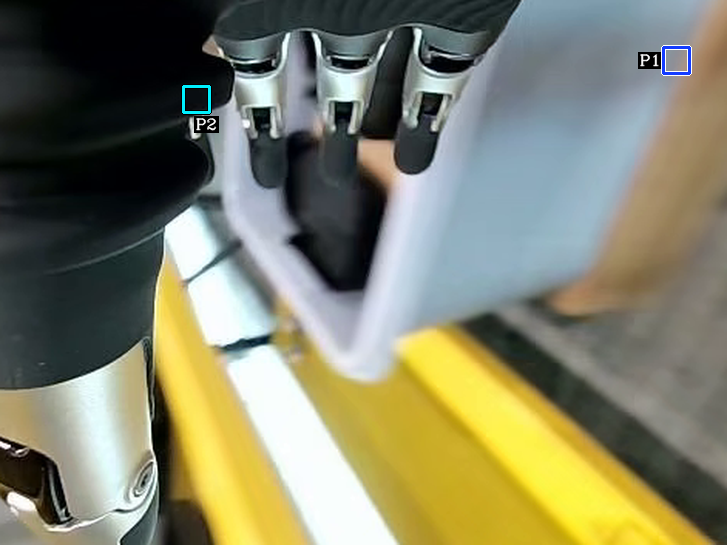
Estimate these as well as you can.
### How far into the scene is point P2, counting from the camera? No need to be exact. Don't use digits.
Six centimetres.

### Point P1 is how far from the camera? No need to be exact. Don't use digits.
Forty-five centimetres.

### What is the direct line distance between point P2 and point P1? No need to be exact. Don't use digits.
Fifty-one centimetres.

